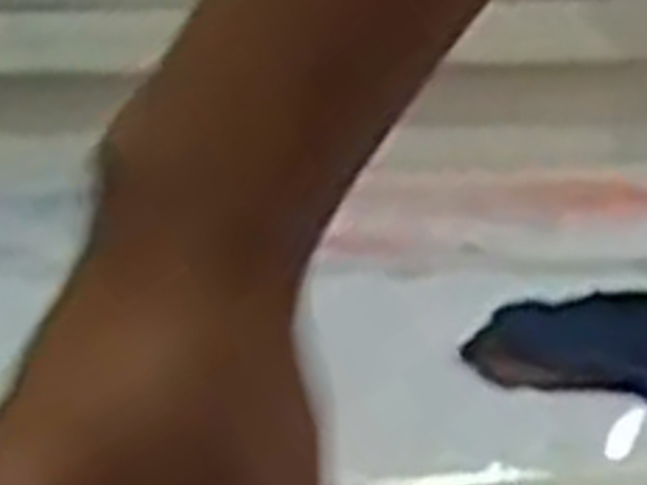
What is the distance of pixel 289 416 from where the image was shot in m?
0.404

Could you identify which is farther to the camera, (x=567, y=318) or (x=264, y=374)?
(x=567, y=318)

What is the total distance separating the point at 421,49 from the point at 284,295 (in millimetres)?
64

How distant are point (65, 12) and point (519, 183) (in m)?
0.424

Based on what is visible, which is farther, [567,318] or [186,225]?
[567,318]

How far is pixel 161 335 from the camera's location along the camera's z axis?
15.93 inches

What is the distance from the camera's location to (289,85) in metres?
0.417

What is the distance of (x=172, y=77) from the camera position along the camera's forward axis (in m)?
0.428

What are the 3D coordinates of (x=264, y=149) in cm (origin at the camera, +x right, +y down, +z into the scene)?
(-1.3, -2.1, 41.8)

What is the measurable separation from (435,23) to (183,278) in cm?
8.1

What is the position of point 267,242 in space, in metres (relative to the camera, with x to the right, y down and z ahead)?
(-0.013, 0.000, 0.414)

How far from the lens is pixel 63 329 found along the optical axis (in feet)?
1.358

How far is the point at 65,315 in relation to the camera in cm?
42.5

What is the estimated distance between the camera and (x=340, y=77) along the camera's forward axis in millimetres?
407

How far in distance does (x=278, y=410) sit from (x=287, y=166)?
0.055 m

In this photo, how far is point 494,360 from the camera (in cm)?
95.9

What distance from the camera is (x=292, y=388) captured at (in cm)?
40.7

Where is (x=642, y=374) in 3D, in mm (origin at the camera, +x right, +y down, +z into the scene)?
(159, 66, 898)

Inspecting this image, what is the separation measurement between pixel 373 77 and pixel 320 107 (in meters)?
0.014

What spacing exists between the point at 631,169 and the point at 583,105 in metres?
0.063

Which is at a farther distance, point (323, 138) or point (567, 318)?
point (567, 318)
